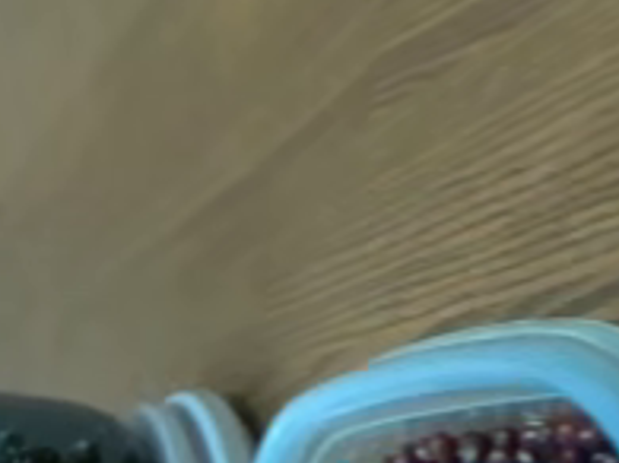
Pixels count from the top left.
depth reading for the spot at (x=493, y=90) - 30.6cm
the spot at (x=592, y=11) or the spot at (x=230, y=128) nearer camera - the spot at (x=592, y=11)
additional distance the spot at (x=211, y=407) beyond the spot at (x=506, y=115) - 16.4cm
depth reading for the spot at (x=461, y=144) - 32.2cm
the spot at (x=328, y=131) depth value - 41.7cm
